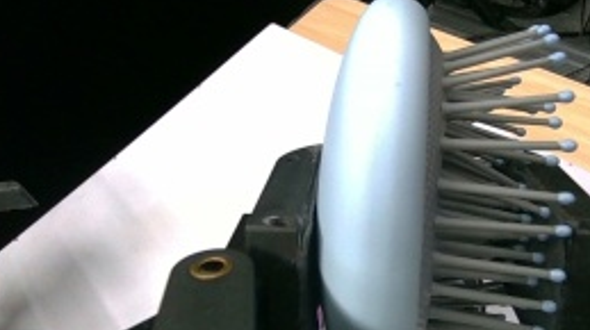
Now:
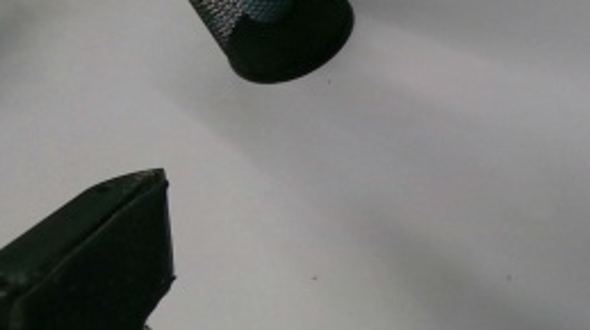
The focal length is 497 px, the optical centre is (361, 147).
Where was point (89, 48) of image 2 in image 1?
hidden
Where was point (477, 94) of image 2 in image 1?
out of view
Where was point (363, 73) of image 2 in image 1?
out of view
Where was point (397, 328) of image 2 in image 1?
out of view
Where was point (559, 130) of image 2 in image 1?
out of view
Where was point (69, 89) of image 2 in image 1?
out of view
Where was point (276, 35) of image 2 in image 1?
out of view
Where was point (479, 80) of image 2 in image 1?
out of view
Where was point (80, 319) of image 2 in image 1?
on the gripper
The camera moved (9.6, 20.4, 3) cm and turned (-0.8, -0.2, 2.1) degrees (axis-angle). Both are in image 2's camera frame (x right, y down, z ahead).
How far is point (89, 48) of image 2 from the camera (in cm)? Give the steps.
Match in image 1: hidden, so can't triangulate
Estimated depth ≈ 37.8 cm
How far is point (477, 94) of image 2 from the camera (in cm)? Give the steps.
Match in image 1: out of view, so can't triangulate
Estimated depth ≈ 23.9 cm
